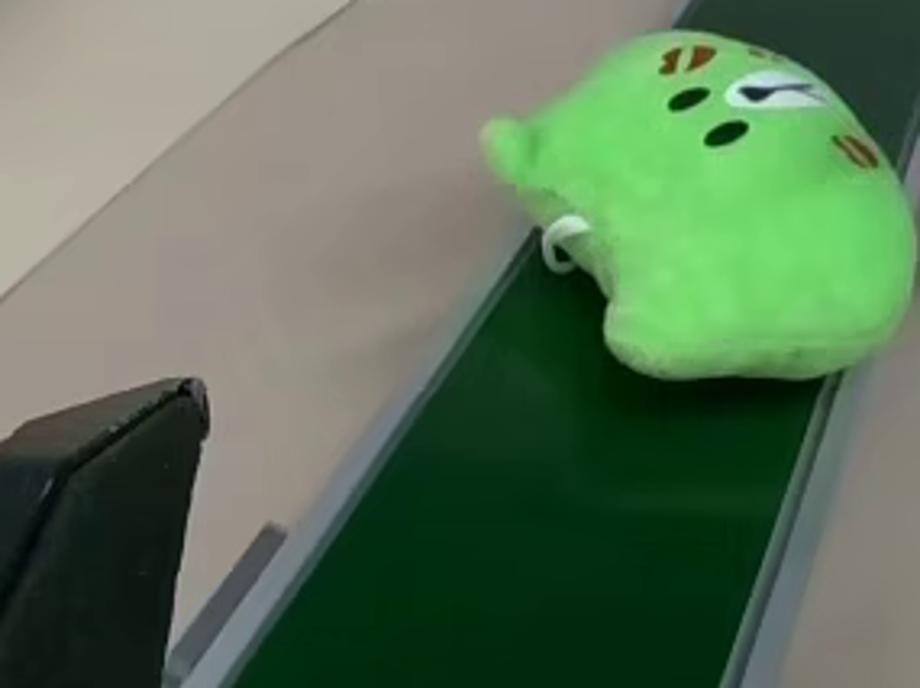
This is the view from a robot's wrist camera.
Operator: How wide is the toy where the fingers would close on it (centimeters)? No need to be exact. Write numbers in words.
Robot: Six centimetres
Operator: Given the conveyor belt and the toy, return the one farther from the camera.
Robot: The toy
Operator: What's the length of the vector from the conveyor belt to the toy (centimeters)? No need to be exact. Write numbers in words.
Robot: Nine centimetres
